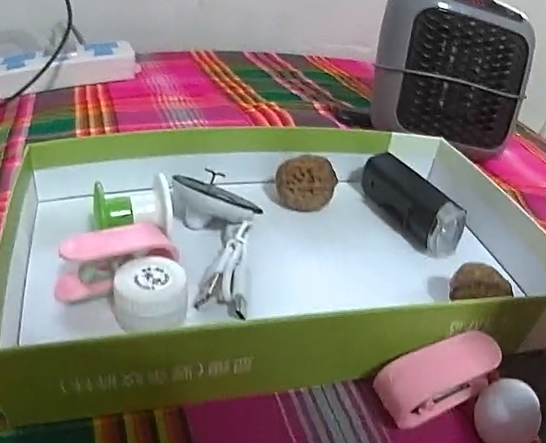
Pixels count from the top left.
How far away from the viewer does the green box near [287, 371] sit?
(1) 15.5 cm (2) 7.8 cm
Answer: (1) 15.5 cm
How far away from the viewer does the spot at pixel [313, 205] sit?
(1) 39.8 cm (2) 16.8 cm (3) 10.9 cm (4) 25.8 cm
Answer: (4) 25.8 cm
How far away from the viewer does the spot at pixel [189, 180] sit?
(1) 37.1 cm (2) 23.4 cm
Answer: (2) 23.4 cm
